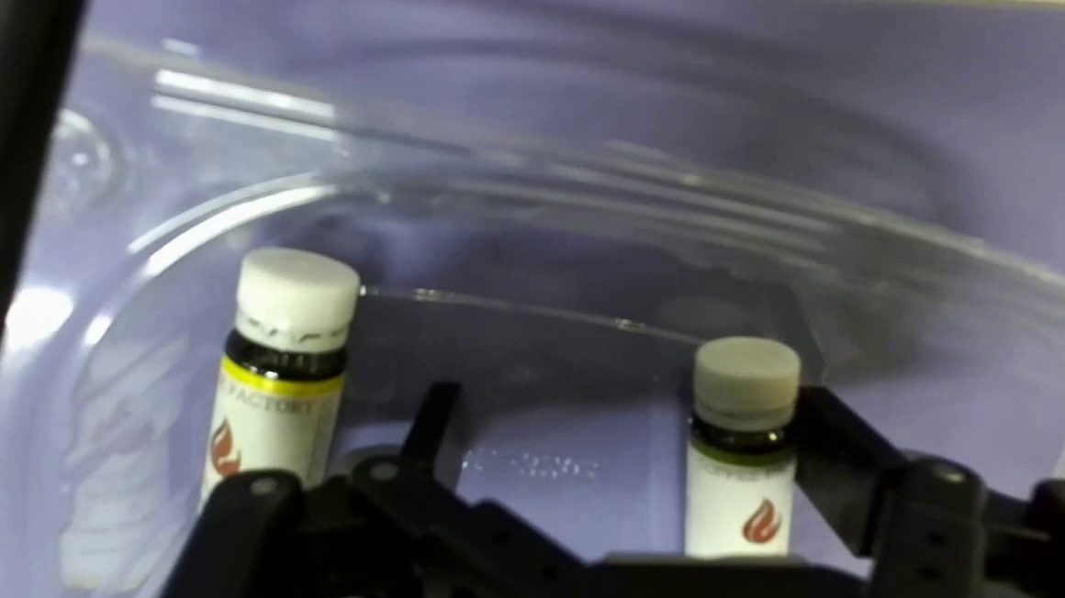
**Question:** Which sits closer to the frame's left border: the bottle at column 742, row 461 or the lid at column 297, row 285?
Options: the bottle | the lid
**Answer:** the lid

**Question:** If air were blown at the lid from the outside inward toward the photo's middle, which way would the lid be pushed, left or right?
Options: right | left
**Answer:** right

